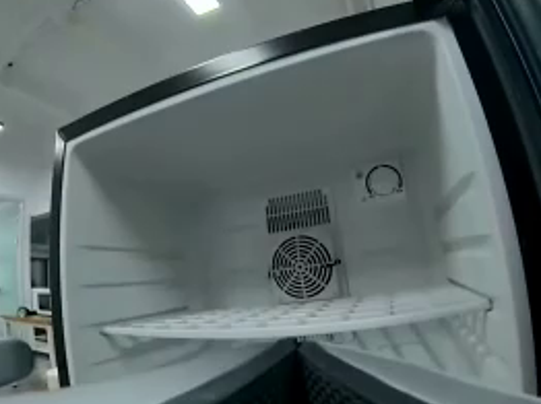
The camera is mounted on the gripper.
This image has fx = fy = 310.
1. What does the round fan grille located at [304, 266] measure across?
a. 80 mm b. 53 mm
a. 80 mm
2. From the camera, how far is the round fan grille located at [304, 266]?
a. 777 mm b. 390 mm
b. 390 mm
